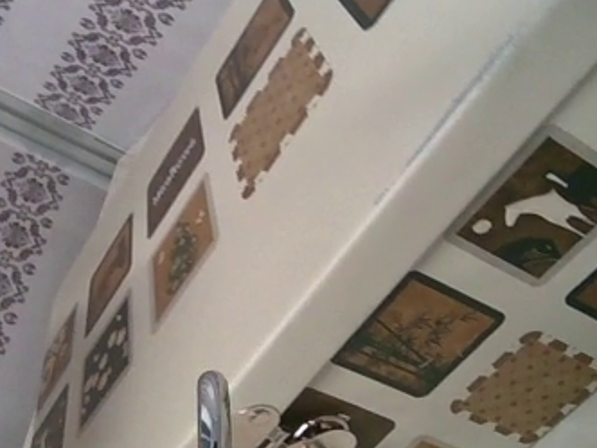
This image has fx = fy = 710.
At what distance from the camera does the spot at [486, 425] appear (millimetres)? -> Around 177 millimetres.
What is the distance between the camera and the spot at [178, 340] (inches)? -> Around 7.2 inches.
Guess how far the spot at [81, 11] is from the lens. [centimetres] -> Around 64.3 centimetres.
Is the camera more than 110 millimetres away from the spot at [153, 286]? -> Yes.
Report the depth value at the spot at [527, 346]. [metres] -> Around 0.164 metres.
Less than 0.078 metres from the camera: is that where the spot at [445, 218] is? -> No.
